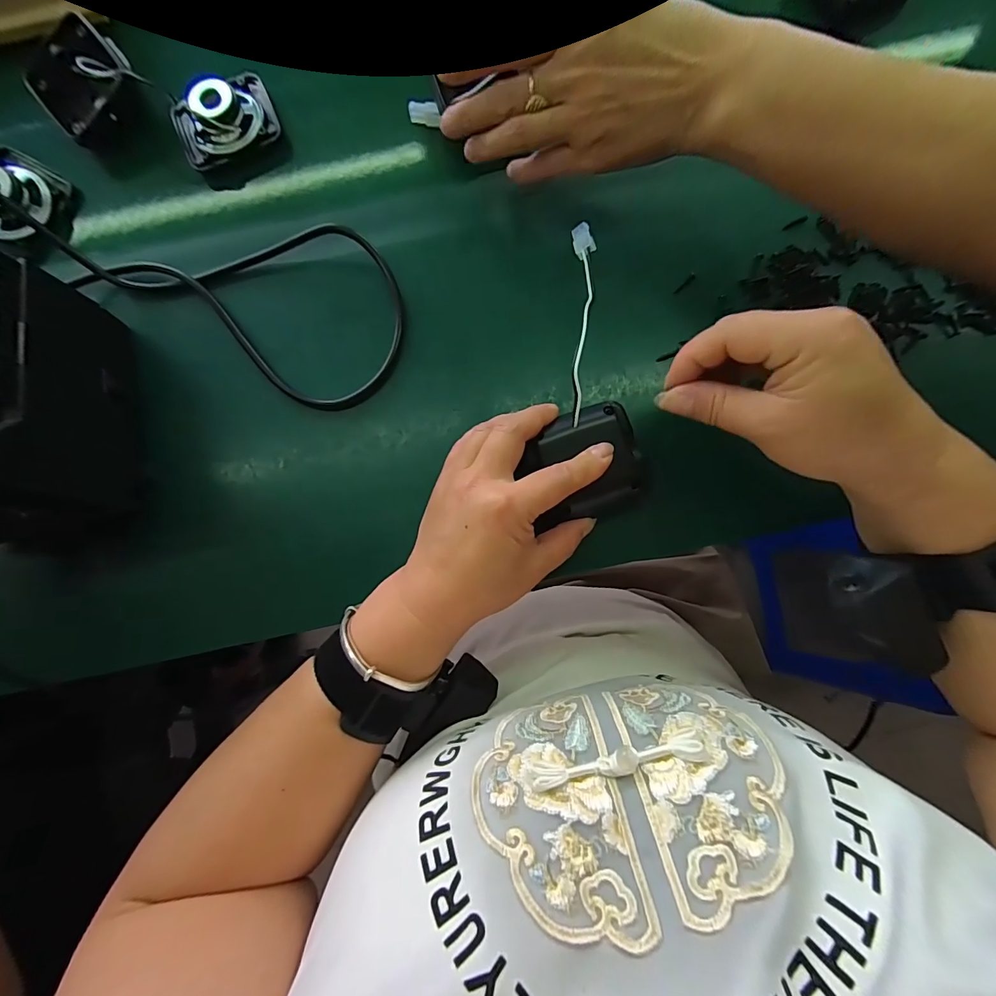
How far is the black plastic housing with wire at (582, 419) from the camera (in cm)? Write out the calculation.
Edges: (574, 227), (633, 501)
Physical span: about 17.1 cm
Span in the image = sqrt((633 - 574)^2 + (501 - 227)^2) = 280 px
Focal length: about 430 px
Depth = focal length * physical span / span in the image = 430 * 17.1 / 280 = 26.3 cm
